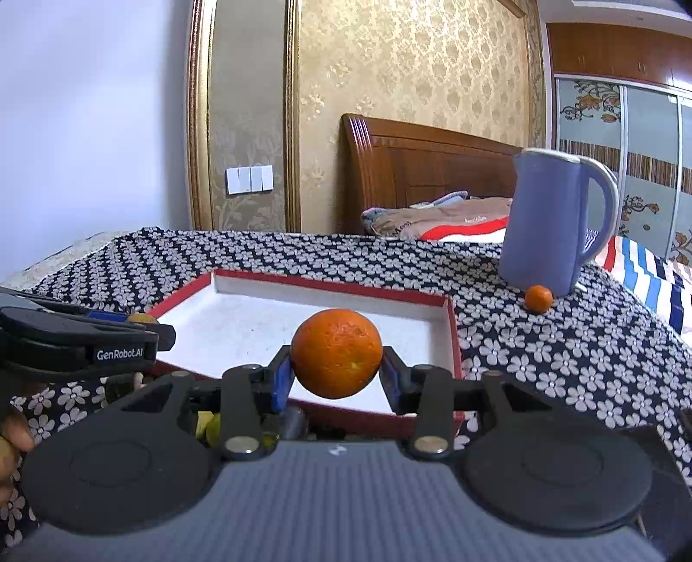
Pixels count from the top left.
The point at (211, 43) sits deeper in the scene than the point at (331, 402), by 577 millimeters.
Judging by eye, the point at (418, 49) is 1377 millimeters from the camera.
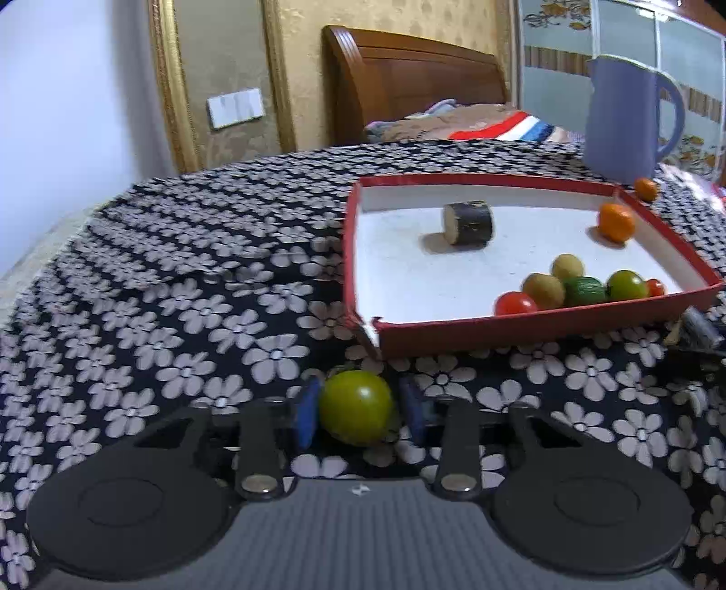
The point at (146, 265) sits deeper in the scene than the point at (386, 371), by 117 millimeters.
Judging by eye, the point at (524, 137) is 1336 millimeters from the camera.
